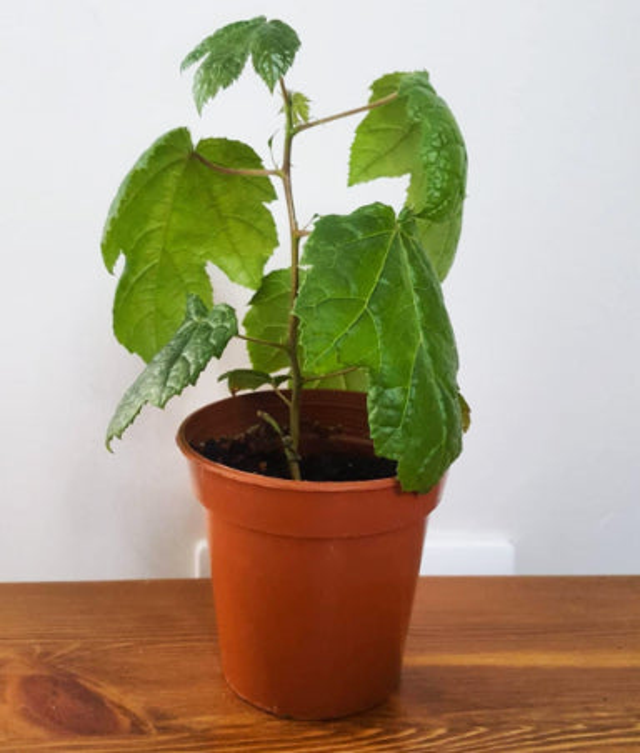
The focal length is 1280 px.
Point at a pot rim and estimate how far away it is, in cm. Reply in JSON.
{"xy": [274, 478], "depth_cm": 58.4}
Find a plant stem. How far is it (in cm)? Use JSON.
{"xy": [294, 282], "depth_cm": 62.0}
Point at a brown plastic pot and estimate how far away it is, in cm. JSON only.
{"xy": [309, 567], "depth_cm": 59.4}
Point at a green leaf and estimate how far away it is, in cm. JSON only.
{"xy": [387, 335], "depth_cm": 55.9}
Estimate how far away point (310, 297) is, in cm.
54.9
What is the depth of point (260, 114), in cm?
75.5
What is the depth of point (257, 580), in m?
0.607
